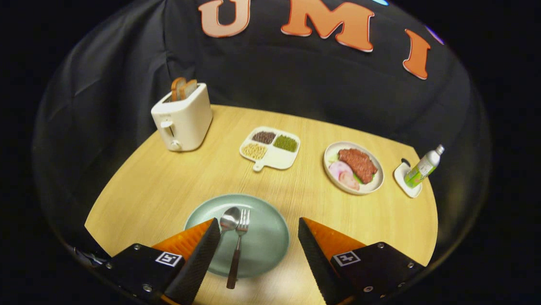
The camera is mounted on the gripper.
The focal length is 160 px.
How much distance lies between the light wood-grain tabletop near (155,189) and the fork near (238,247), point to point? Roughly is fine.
27 cm
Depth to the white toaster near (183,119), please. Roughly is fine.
34 cm
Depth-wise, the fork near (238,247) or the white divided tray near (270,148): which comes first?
the fork
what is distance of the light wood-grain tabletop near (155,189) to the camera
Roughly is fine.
32 cm
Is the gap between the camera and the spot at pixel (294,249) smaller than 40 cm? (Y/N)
Y
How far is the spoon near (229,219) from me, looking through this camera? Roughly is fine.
28 cm
